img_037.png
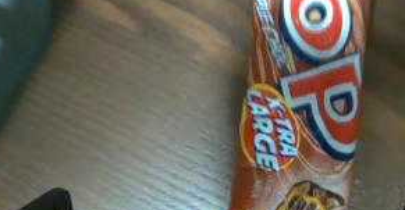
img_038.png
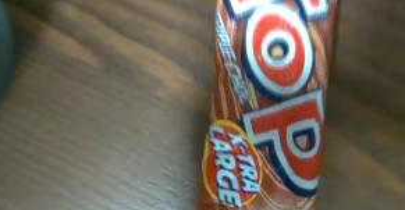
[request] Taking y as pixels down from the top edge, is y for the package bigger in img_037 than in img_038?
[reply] no
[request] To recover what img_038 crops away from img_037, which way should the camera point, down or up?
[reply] down
